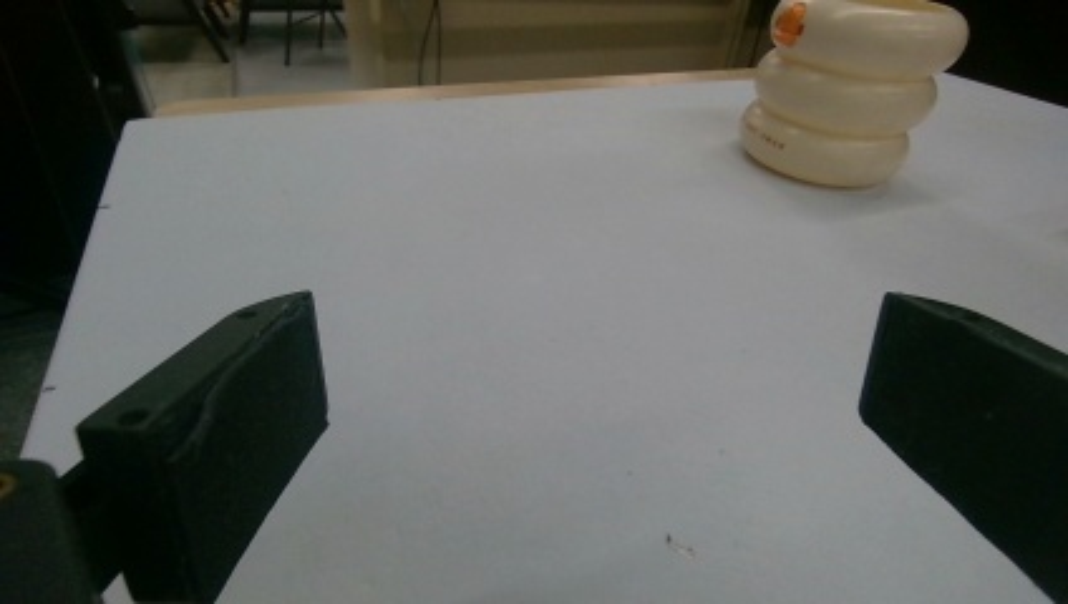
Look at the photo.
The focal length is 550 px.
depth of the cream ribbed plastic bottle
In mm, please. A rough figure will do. It's 301mm away.
